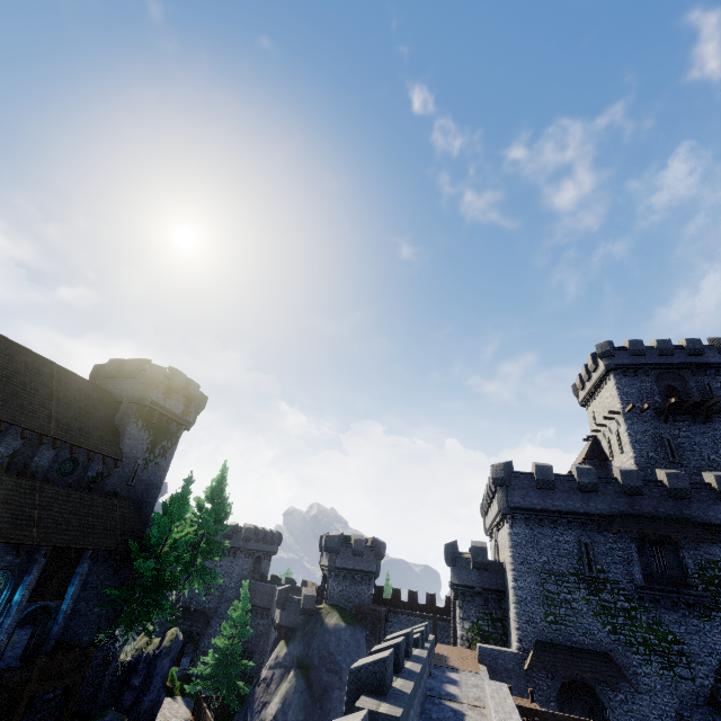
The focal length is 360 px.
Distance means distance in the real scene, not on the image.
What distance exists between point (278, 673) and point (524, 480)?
93.6ft

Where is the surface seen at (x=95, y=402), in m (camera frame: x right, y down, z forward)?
(-21.39, 3.41, 29.06)

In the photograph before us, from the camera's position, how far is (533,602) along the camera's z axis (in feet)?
84.9

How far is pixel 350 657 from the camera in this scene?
33.6 meters

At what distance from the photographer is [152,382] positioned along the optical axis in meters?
31.4

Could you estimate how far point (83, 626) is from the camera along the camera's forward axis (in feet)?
75.5

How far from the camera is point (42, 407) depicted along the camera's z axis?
2414 centimetres

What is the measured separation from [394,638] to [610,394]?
34.9 meters

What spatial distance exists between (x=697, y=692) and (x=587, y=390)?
2836cm

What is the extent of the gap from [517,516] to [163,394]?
105 ft

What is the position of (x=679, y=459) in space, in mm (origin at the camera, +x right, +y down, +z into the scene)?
(29125, 8989, 32875)

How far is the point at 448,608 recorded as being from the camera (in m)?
39.7

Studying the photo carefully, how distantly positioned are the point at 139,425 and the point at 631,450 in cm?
4491

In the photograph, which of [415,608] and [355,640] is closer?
[355,640]

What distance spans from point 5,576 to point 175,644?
527 inches

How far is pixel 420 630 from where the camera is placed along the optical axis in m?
22.0

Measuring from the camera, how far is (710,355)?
3625 cm

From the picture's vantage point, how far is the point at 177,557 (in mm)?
24906

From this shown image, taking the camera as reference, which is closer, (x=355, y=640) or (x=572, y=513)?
(x=572, y=513)

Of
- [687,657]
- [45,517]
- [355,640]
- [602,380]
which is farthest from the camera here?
[602,380]

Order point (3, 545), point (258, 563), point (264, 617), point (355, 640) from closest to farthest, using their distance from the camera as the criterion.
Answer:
point (3, 545)
point (355, 640)
point (264, 617)
point (258, 563)

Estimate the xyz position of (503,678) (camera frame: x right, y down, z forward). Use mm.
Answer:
(9555, 21339, 24172)

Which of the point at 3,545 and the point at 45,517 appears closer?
the point at 3,545
